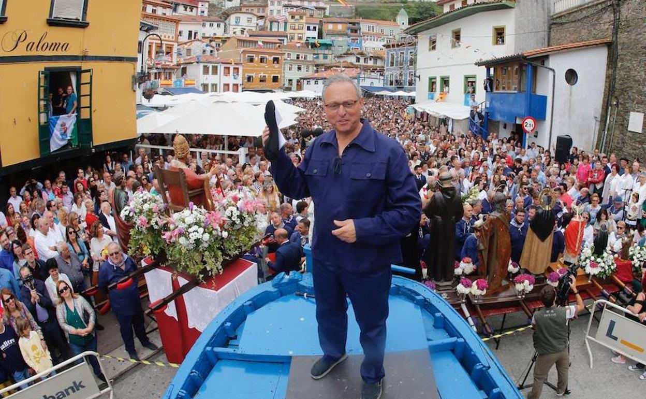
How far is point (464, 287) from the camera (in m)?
6.891
